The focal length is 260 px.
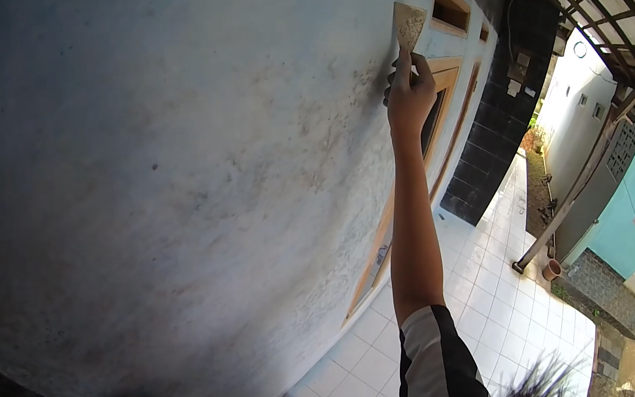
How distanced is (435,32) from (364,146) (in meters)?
0.335

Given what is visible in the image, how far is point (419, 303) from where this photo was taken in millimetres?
340

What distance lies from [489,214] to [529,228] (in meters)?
0.822

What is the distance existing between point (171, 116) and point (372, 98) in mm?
295

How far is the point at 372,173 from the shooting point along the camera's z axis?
1.721 feet

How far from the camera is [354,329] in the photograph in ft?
6.602

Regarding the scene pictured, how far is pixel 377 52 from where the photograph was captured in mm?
311

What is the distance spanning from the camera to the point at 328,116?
0.305 metres

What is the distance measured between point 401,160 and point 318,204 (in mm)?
143

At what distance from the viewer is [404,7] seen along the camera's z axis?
27.9 centimetres

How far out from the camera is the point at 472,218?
298.8 cm

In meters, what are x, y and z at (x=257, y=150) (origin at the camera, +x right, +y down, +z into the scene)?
(-0.058, -0.046, 0.242)

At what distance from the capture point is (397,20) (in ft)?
0.965

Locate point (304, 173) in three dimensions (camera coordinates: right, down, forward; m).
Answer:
(-0.017, -0.031, 0.329)

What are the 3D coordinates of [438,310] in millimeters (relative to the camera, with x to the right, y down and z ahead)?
(178, 166, 327)

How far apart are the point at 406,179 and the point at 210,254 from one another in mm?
270

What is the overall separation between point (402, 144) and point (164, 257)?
31.5 centimetres

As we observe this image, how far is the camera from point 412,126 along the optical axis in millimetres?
323
